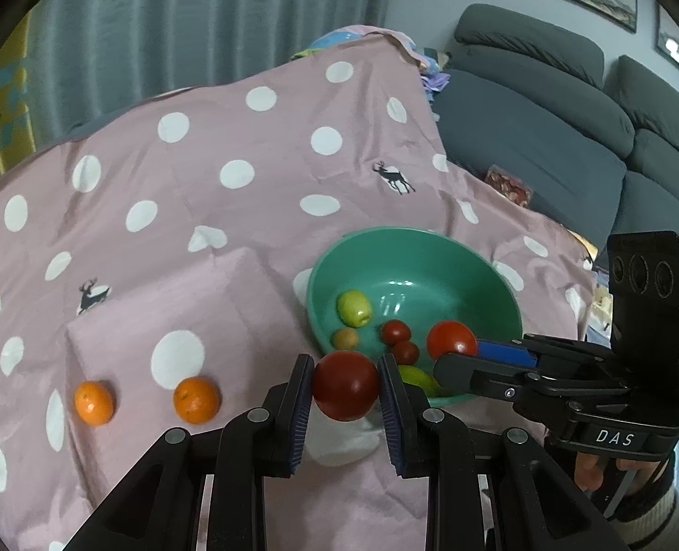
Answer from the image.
| straight-line distance the surface at x=252, y=61 to the surface at x=157, y=281 | 96.7 centimetres. |
| estimated depth of the surface at x=452, y=165 | 65.1 centimetres. |
| depth of the surface at x=314, y=250 | 39.1 centimetres. |
| the surface at x=252, y=61 camera range | 80.0 centimetres. |
